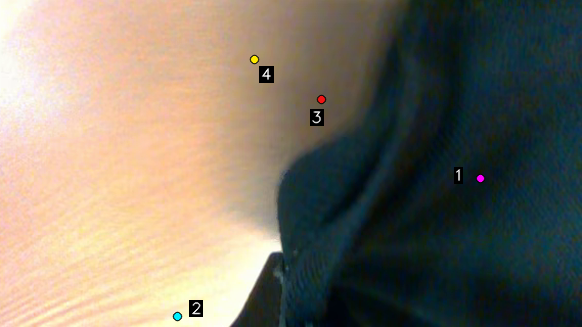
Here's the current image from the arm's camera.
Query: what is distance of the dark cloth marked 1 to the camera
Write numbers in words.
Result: twelve centimetres
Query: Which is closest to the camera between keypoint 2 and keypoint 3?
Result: keypoint 3
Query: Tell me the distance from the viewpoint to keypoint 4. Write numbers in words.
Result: twelve centimetres
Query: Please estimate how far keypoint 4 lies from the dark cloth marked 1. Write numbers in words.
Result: nine centimetres
